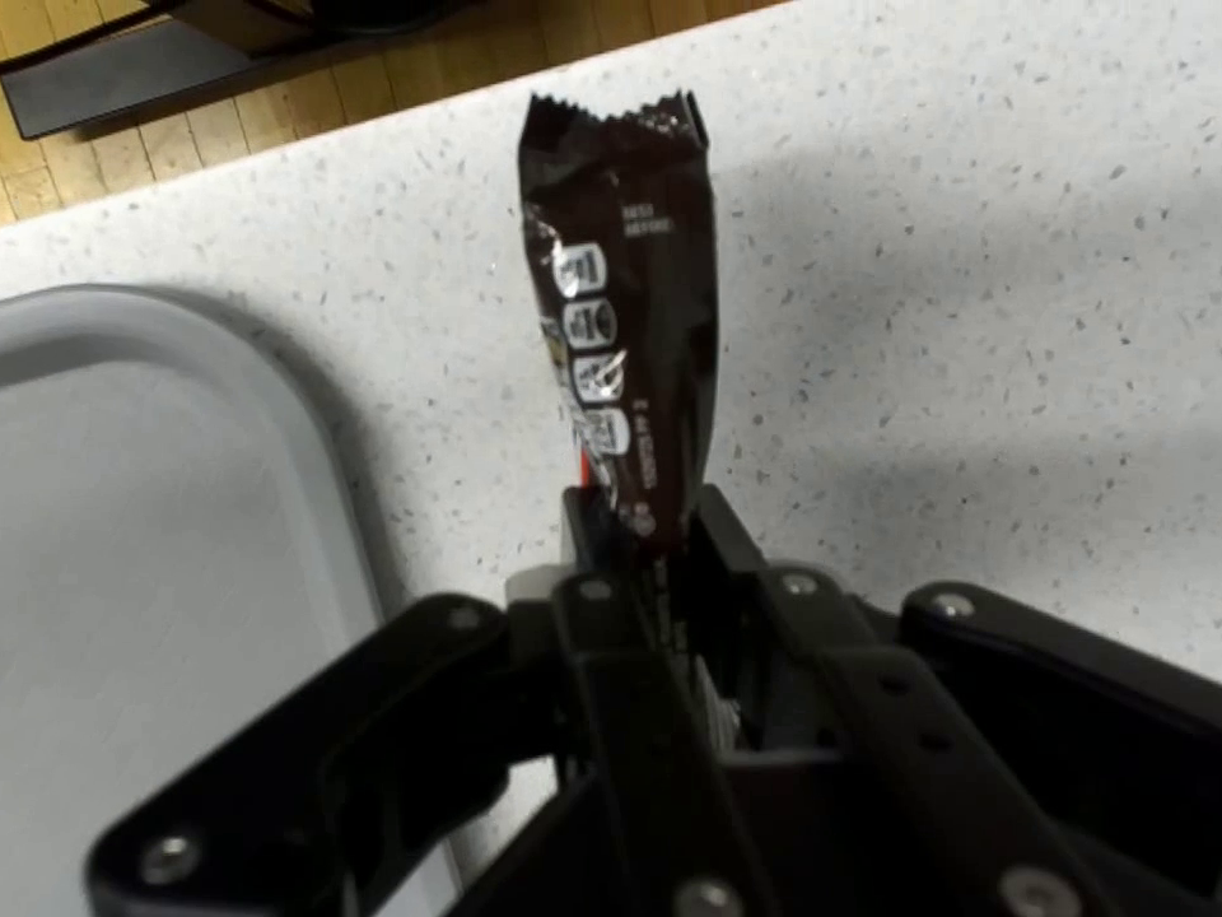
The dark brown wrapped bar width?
about 0.9 inches
